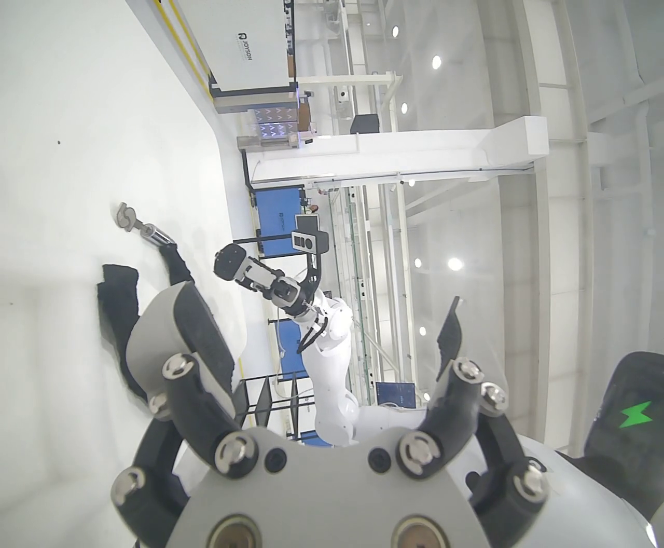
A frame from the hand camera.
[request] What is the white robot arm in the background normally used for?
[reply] It is normally used to move, pick up and handle objects automatically.
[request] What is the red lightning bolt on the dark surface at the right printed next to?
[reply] The lightning bolt is green, not red.
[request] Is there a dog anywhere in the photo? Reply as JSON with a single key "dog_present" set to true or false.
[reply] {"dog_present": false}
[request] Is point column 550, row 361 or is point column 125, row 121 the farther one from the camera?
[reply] Point column 550, row 361.
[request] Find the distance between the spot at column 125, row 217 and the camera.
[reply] 0.26 meters.
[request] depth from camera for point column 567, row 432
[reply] 3.49 meters.
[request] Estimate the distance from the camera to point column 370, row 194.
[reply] 5.24 meters.
